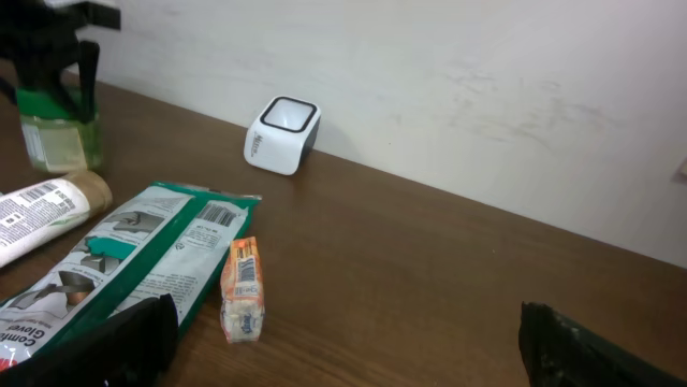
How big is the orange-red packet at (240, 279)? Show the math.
True size: about 8.3 cm
Edge pixels: (238, 239), (244, 339)
Size in the image = sqrt((244 - 238)^2 + (339 - 239)^2) = 100 px
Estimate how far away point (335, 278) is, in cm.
36.8
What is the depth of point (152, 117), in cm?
64.0
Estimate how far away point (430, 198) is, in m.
0.589
